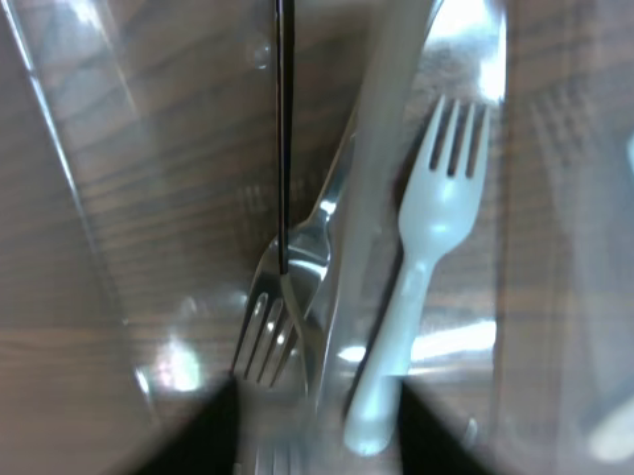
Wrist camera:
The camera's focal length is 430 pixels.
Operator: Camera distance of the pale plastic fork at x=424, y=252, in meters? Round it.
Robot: About 0.16 m.
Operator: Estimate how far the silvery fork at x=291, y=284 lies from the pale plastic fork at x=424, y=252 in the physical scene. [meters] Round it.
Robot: About 0.06 m.
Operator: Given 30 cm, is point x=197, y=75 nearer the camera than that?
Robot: Yes.
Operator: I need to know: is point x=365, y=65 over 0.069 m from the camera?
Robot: Yes.
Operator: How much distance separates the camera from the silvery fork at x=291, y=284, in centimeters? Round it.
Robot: About 18 cm.
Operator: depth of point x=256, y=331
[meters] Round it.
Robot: About 0.19 m.
